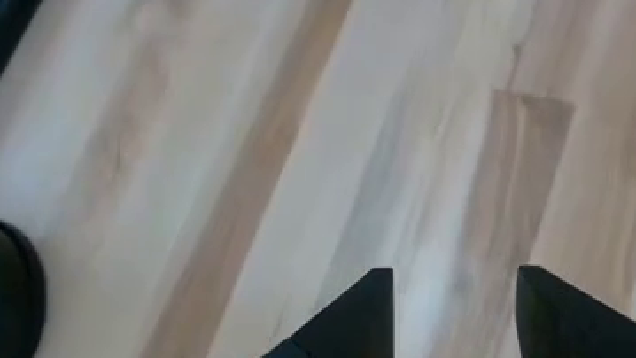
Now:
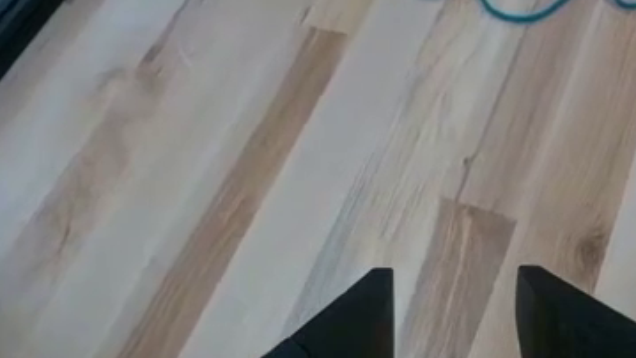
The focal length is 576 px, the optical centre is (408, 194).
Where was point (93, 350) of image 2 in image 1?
[158, 272]
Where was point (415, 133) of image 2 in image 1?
[458, 24]
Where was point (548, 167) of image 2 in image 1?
[605, 44]
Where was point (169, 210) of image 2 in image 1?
[213, 130]
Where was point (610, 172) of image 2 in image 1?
out of view
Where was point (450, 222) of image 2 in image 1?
[504, 113]
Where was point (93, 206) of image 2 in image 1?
[139, 134]
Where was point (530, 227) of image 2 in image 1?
[591, 110]
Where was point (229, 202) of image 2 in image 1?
[272, 117]
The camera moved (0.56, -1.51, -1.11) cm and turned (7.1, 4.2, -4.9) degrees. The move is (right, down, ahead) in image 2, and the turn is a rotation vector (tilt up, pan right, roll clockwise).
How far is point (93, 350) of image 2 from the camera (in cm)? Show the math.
In image 1: (158, 272)
Lens distortion: small
Corrected for the turn = (158, 272) rotated by (-7.1, -4.2, 4.9) degrees = (90, 325)
Parallax in y = 325 − 350 = -25 px
Pixels from centre = 325 − 194 = 131 px
Depth = (focal length × move down − pixels from centre × move ahead) ÷ parallax = (576 × (-1.51) − 131 × (-1.11)) ÷ (-25) = (-869.76 − (-145.41)) ÷ (-25) = -724.35 ÷ (-25) = 29.0 cm
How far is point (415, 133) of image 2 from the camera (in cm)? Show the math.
In image 1: (458, 24)
Lens distortion: small
Corrected for the turn = (458, 24) rotated by (-7.1, -4.2, 4.9) degrees = (426, 103)
Parallax in y = 103 − 133 = -30 px
Pixels from centre = 103 − 194 = -91 px
Depth = (focal length × move down − pixels from centre × move ahead) ÷ parallax = (576 × (-1.51) − (-91) × (-1.11)) ÷ (-30) = (-869.76 − 101.01) ÷ (-30) = -970.77 ÷ (-30) = 32.4 cm
